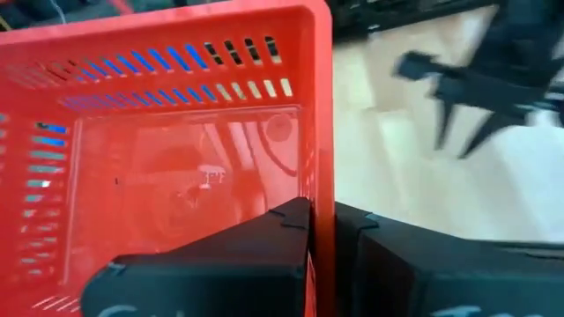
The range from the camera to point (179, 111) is 0.20 metres.
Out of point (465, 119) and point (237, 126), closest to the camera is point (237, 126).
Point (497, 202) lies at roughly 0.36 metres from the camera.
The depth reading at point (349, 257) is 0.07 metres.
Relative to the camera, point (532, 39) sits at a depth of 0.24 metres.
